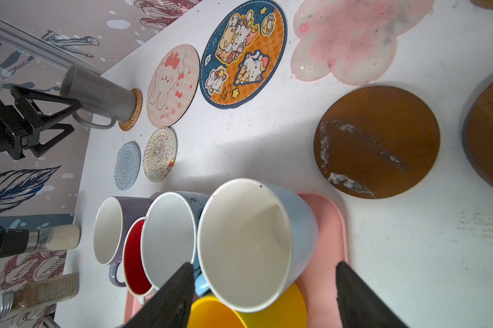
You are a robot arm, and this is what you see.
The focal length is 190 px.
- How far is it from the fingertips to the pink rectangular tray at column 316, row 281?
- 134mm
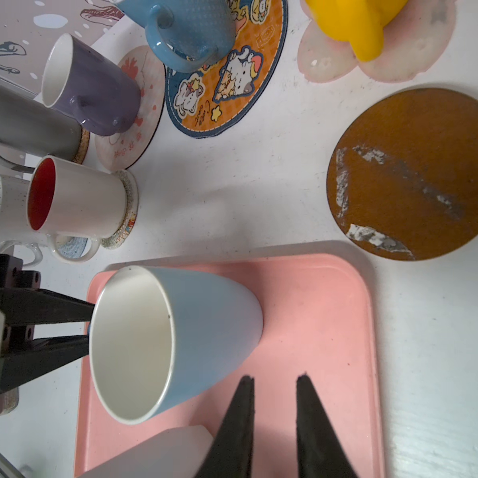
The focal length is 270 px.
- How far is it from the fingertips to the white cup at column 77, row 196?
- 321mm
